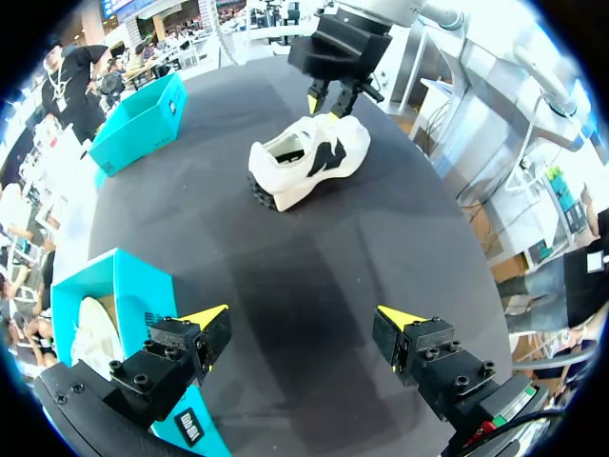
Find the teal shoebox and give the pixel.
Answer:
[114,294]

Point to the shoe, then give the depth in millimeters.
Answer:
(310, 162), 311 millimeters

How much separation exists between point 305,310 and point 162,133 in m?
0.591

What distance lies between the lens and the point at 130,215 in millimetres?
360

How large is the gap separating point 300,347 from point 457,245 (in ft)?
1.220

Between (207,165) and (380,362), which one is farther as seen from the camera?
(207,165)

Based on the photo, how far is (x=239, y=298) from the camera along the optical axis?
0.298 metres

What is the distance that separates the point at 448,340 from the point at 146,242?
0.481 m

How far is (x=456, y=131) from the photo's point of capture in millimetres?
515

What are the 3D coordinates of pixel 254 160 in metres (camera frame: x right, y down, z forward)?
(-0.073, -0.110, 0.286)

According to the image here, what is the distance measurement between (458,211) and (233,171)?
52.6 centimetres

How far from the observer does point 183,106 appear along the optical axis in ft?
1.792

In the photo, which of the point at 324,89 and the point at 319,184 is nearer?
the point at 324,89

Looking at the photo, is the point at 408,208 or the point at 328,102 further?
the point at 328,102

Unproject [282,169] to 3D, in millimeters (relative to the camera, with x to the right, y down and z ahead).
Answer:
(-31, -95, 293)

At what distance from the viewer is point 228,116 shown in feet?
1.647

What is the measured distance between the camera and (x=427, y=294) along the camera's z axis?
300mm

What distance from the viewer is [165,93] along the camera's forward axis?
0.376 metres

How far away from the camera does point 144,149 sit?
43.0 centimetres
